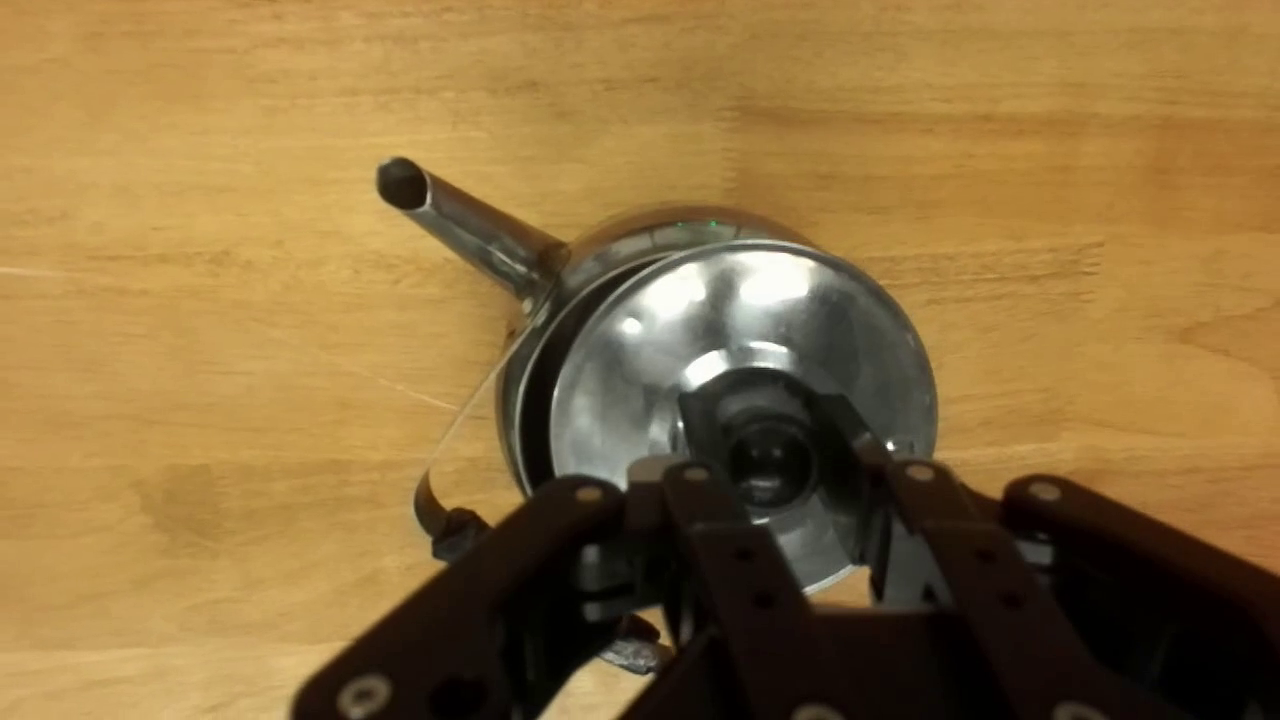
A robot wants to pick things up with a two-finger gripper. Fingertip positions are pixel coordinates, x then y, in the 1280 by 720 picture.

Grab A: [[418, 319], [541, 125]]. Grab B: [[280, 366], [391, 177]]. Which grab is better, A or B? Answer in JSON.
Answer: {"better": "A", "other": "finger_hits_object"}

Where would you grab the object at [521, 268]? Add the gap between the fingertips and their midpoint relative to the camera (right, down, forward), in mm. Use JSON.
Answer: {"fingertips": [[438, 278], [514, 162]], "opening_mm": 39, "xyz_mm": [-46, -39, 202]}

